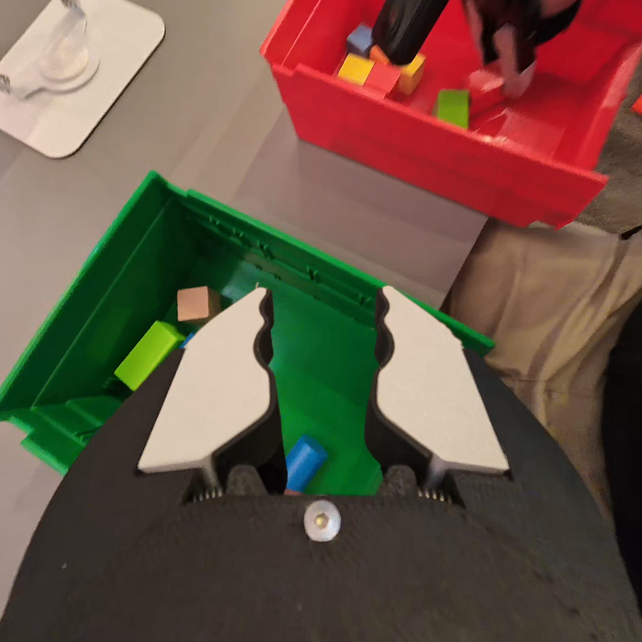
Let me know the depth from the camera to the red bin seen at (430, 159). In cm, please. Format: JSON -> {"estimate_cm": 26.3}
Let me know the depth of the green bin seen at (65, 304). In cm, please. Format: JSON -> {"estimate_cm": 21.9}
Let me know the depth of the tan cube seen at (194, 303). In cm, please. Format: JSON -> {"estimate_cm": 28.3}
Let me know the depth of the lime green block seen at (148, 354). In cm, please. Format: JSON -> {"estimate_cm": 27.9}
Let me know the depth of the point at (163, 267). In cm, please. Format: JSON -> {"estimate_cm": 28.2}
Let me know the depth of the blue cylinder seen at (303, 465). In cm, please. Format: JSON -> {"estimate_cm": 25.5}
